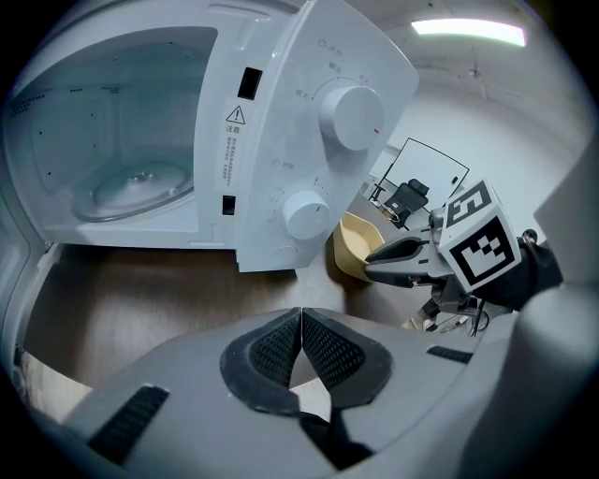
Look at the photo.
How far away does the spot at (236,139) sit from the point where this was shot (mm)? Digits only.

87

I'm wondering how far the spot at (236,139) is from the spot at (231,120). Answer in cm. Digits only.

1.5

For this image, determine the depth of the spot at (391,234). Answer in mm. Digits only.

474

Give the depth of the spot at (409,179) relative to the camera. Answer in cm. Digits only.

197.6

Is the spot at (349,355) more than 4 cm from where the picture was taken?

yep

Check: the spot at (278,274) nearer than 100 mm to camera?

nope

